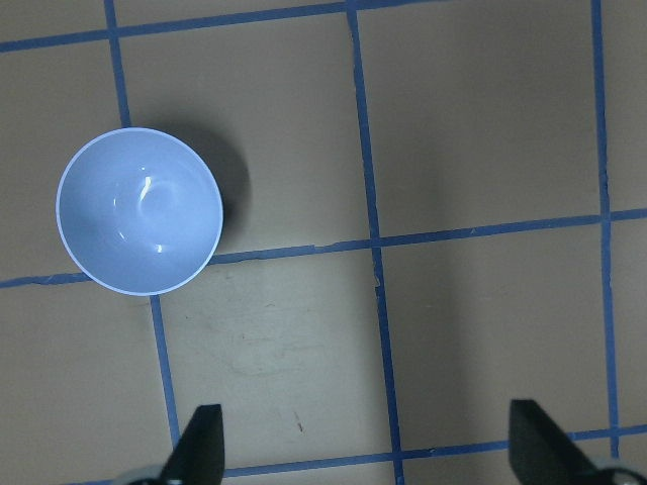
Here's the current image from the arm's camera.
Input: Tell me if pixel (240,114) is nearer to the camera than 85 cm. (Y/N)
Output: Y
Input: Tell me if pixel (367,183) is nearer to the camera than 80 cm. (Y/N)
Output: Y
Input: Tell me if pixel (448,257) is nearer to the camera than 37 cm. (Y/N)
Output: N
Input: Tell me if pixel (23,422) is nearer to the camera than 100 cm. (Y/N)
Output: Y
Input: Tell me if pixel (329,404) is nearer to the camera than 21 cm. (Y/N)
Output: N
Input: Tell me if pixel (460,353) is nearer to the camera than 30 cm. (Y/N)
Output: N
